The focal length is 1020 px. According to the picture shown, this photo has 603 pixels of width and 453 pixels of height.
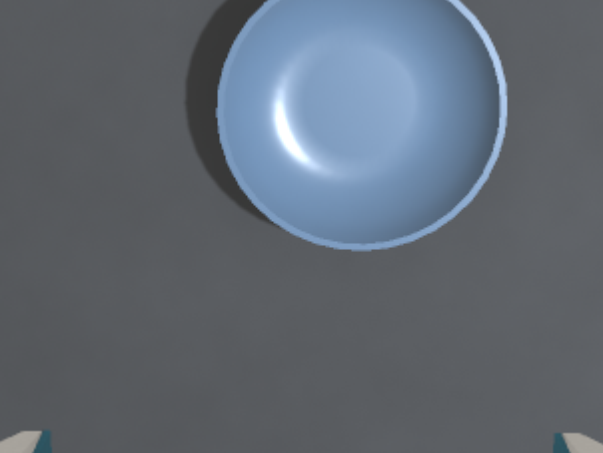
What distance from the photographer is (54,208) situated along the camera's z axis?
18.62 inches

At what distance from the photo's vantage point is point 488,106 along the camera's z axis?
1.447ft

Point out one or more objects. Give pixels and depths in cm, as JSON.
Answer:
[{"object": "bowl", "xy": [362, 106], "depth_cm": 45.6}]

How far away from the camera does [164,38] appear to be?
1.477 feet

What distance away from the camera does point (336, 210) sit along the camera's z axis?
18.16 inches

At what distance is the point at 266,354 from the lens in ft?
1.62

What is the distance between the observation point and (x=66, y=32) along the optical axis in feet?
1.47

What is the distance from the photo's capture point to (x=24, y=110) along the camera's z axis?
45.9 cm

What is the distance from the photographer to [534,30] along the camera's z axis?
45.0 centimetres
